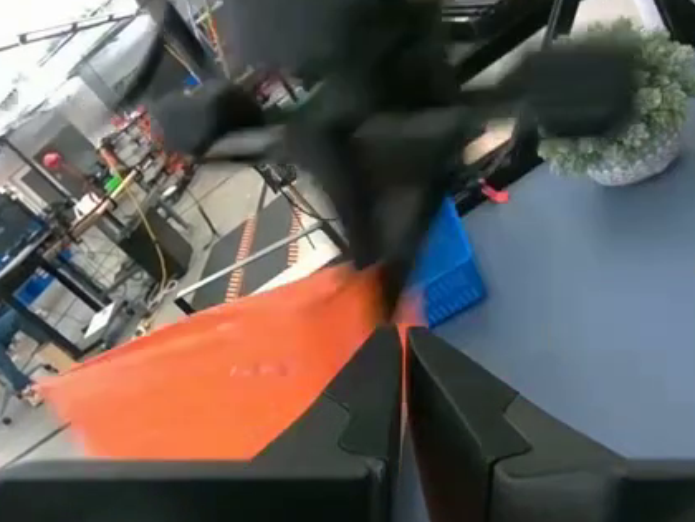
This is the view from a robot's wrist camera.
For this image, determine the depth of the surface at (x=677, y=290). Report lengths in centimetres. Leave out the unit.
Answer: 42.5
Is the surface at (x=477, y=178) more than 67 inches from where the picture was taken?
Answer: nope
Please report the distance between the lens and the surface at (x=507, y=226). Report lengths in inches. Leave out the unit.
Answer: 25.1
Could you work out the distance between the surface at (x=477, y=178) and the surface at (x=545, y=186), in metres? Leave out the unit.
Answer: 0.094
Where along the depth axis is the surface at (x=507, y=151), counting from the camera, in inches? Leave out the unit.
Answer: 27.3
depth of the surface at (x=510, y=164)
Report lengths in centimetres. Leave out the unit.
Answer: 68.7
